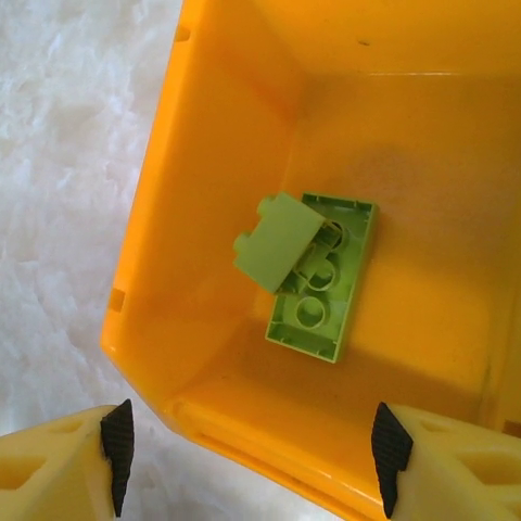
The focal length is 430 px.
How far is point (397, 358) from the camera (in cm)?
16.6
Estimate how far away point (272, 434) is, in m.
0.145
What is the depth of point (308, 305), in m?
0.176
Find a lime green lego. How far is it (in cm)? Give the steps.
Position in the image: (308, 322)
Opposite edges: (301, 350), (342, 198)
Apparent span = sqrt((342 - 301)^2 + (350 - 198)^2) = 157 px
Actual span ≈ 6.4 cm
Depth = focal length * actual span / apparent span = 430 * 6.4 / 157 = 17.5 cm
